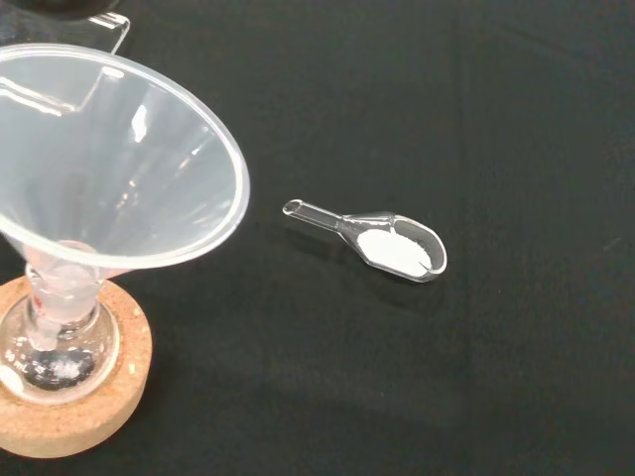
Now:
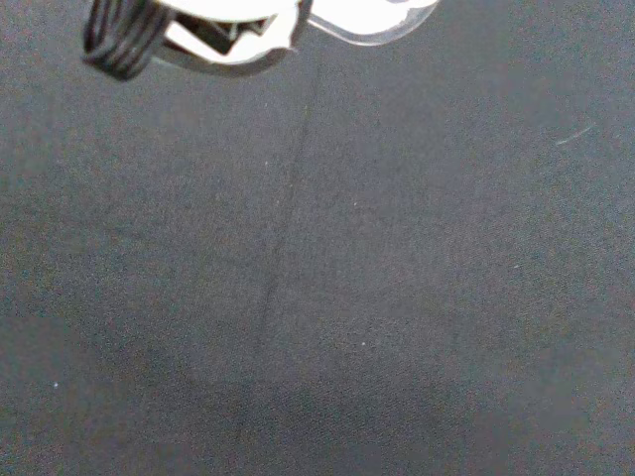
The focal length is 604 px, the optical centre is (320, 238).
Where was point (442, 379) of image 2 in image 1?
[565, 391]
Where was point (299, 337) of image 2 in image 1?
[488, 368]
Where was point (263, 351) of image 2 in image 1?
[472, 376]
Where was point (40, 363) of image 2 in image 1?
[370, 382]
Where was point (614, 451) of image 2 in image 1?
out of view
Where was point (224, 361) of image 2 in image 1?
[454, 381]
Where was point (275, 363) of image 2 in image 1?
[479, 382]
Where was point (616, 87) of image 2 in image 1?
out of view
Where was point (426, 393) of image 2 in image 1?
[558, 399]
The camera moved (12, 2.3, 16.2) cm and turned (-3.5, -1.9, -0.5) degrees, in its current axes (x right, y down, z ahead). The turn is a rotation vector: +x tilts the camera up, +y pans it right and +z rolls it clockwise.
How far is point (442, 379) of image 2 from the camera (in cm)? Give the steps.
Match in image 1: (565, 391)
Lens distortion: small
With the camera's turn undone = (565, 391) rotated by (3.5, 1.9, 0.5) degrees = (584, 356)
Disparity in x = 584 - 442 = 142 px
Pixels from centre = 584 - 320 = 264 px
Depth = (focal length × move right - pixels from centre × move ahead) / disparity = (604 × 12 - 264 × 16.2) / 142 = (7248 - 4276.8) / 142 = 2971.2 / 142 = 20.9 cm
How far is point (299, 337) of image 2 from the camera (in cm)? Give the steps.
Match in image 1: (488, 368)
Lens distortion: small
With the camera's turn undone = (488, 368) rotated by (3.5, 1.9, 0.5) degrees = (507, 332)
Disparity in x = 507 - 299 = 208 px
Pixels from centre = 507 - 320 = 187 px
Depth = (focal length × move right - pixels from centre × move ahead) / disparity = (604 × 12 - 187 × 16.2) / 208 = (7248 - 3029.4) / 208 = 4218.6 / 208 = 20.3 cm
